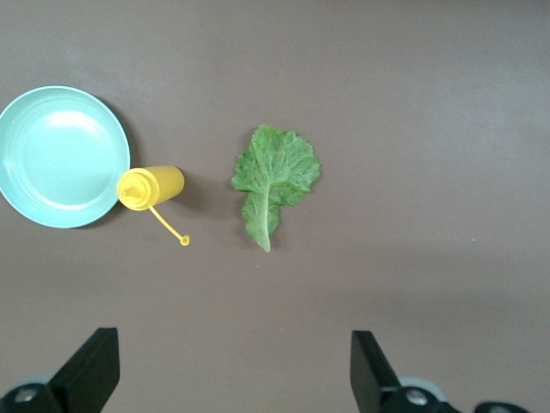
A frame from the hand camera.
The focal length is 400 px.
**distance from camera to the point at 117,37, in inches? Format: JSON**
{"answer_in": 21.4}

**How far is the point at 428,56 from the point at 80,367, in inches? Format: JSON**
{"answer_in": 22.5}

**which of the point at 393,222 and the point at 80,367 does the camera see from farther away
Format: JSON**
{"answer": "point at 393,222"}

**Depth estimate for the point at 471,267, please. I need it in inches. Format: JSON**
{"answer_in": 23.4}

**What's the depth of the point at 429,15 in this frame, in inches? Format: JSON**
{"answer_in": 21.4}

